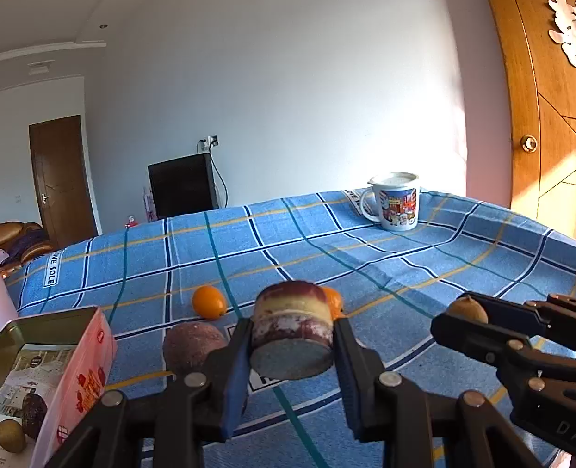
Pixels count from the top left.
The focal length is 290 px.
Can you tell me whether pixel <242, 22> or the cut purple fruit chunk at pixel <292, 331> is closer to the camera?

the cut purple fruit chunk at pixel <292, 331>

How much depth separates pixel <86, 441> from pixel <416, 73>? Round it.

roughly 0.95 m

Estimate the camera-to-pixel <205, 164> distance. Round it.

roughly 1.64 m

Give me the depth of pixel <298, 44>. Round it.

roughly 1.25 m

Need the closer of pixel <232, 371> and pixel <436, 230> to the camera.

pixel <232, 371>

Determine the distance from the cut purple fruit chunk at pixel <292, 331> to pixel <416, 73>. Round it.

roughly 1.29 m

